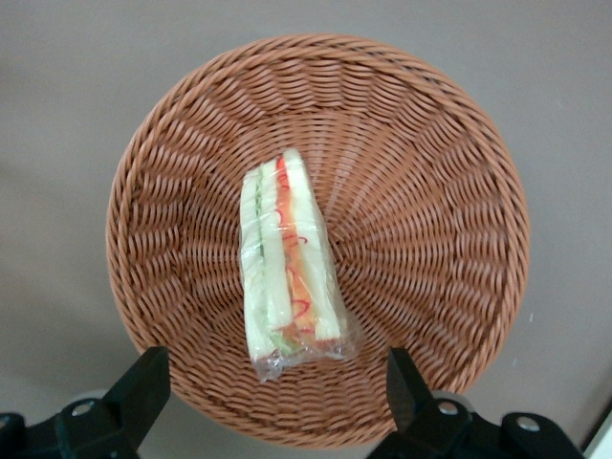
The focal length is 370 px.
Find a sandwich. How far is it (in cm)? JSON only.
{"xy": [288, 269], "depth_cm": 20.6}
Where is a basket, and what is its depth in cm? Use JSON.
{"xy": [191, 143], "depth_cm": 27.1}
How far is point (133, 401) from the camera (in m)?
0.118
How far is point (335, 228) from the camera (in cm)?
29.4
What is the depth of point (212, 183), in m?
0.294
